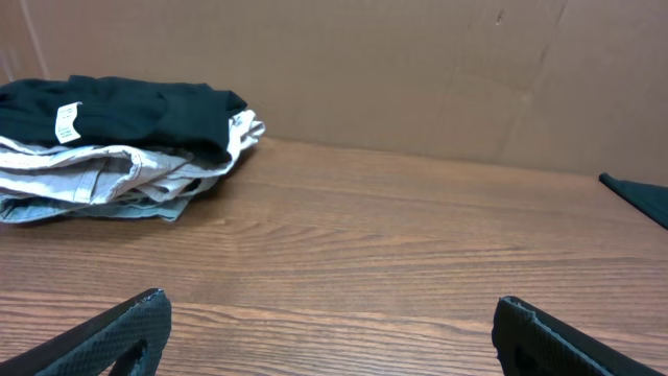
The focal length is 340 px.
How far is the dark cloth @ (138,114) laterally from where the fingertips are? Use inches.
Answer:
7.0 in to the left to line up with the dark cloth @ (138,114).
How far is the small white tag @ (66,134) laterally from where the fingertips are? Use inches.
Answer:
9.4 in to the left to line up with the small white tag @ (66,134).
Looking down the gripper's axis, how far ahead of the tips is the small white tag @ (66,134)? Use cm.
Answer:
21.7 cm.
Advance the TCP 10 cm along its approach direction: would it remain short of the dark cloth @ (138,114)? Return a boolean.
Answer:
True
